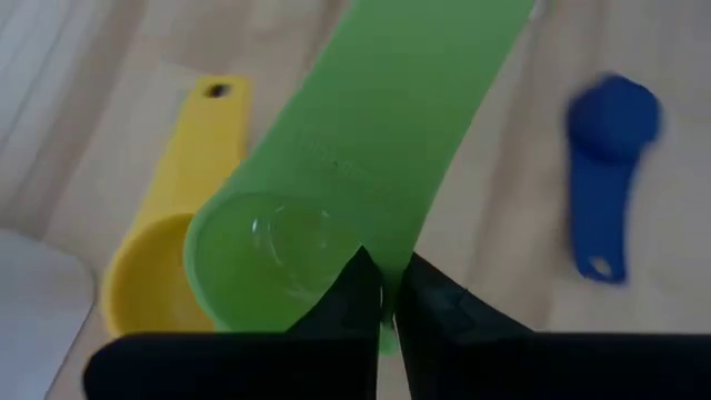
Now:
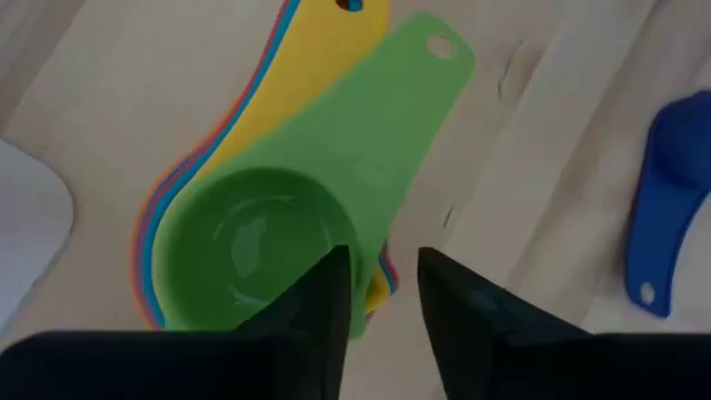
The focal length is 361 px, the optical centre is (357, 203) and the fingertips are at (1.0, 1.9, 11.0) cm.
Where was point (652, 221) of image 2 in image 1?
[590, 199]
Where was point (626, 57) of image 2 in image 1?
[525, 65]
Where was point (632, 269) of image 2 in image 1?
[581, 247]
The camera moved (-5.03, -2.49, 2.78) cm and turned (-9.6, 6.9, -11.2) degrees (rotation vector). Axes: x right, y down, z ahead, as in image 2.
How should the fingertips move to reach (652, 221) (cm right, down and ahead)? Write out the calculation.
In image 1: (590, 199)
Lens distortion: small
Corrected for the turn = (590, 199) rotated by (9.6, -6.9, 11.2) degrees = (536, 179)
Shift in x = 536 - 652 = -116 px
Pixels from centre = 536 - 357 = 179 px
Depth = (focal length · move right - pixels from centre · move ahead) / shift = (361 · (-5.03) - 179 · 2.78) / (-116) = (-1815.83 - 497.62) / (-116) = -2313.45 / (-116) = 19.9 cm
Right of the camera ≈ 16.5 cm
Down from the camera ≈ 1.0 cm
Offset = (right, down, depth) - fingertips = (16.5, 1.0, 19.9) - (1.0, 1.9, 11.0) = (15.5, -0.9, 8.9) cm
Between the fingers? no
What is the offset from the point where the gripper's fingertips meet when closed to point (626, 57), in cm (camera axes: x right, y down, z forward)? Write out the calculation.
In image 1: (525, 65)
Lens distortion: small
Corrected for the turn = (525, 65) rotated by (9.6, -6.9, 11.2) degrees = (514, 33)
Shift in x = 514 - 626 = -112 px
Pixels from centre = 514 - 357 = 157 px
Depth = (focal length · move right - pixels from centre · move ahead) / shift = (361 · (-5.03) - 157 · 2.78) / (-112) = (-1815.83 - 436.46) / (-112) = -2252.29 / (-112) = 20.1 cm
Right of the camera ≈ 15.1 cm
Down from the camera ≈ -8.3 cm
Offset = (right, down, depth) - fingertips = (15.1, -8.3, 20.1) - (1.0, 1.9, 11.0) = (14.1, -10.2, 9.1) cm
Between the fingers? no
